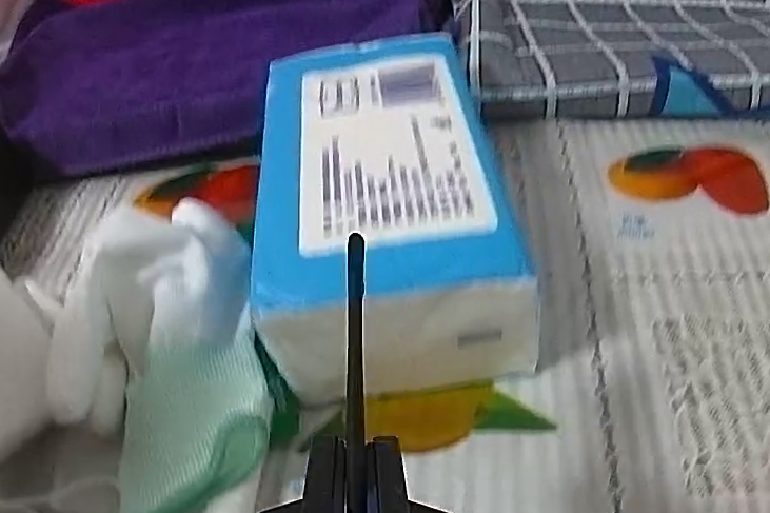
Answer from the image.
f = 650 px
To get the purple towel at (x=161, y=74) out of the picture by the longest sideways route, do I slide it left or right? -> right
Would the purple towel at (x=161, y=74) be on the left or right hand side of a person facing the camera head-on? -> right
